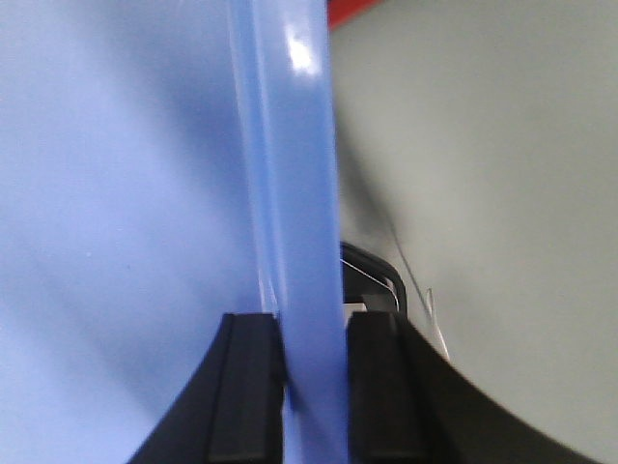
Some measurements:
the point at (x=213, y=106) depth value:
6.2 inches
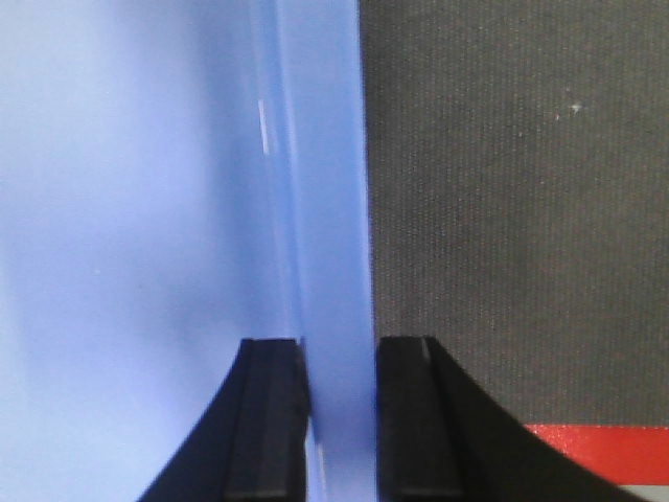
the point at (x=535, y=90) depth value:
7.8 inches
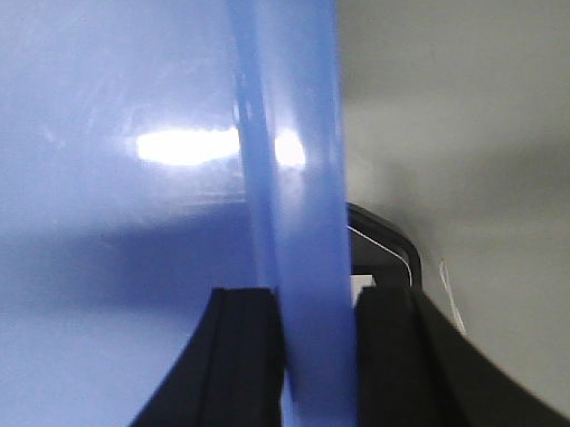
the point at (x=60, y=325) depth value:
6.2 inches
